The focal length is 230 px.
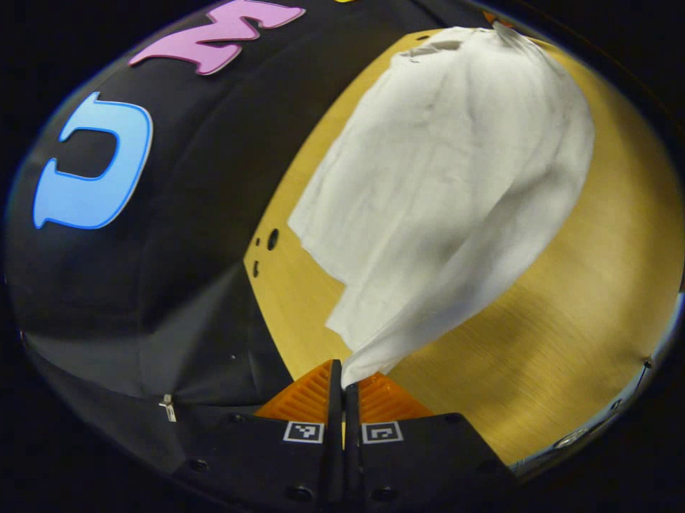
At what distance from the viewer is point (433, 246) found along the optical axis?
0.698ft

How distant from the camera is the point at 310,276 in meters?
0.359

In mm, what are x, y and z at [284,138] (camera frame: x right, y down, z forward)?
(-149, -344, 500)

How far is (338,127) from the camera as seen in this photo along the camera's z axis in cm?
44.1

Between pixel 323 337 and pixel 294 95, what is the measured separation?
602 millimetres

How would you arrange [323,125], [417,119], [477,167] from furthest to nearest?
[323,125], [417,119], [477,167]

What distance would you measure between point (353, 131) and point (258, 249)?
39.0 centimetres

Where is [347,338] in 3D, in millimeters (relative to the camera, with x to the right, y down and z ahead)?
(5, 113, 259)

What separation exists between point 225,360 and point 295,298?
418mm

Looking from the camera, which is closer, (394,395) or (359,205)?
(394,395)

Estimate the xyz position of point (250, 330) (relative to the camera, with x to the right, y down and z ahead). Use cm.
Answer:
(-28.4, 25.8, 62.6)

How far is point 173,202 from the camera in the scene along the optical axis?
0.390 meters

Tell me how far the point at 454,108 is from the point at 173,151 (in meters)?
0.508

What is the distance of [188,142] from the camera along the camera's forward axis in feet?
1.097

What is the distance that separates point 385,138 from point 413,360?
346 millimetres

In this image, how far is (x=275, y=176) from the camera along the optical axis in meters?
0.564

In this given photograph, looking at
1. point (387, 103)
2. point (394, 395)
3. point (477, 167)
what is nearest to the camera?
point (394, 395)

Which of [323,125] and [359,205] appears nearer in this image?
[359,205]

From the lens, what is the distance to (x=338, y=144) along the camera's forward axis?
0.405 meters

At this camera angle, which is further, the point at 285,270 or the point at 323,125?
the point at 323,125

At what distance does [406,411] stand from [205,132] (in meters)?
0.562

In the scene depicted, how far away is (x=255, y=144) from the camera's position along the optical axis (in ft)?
1.502

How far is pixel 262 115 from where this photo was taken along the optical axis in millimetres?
412
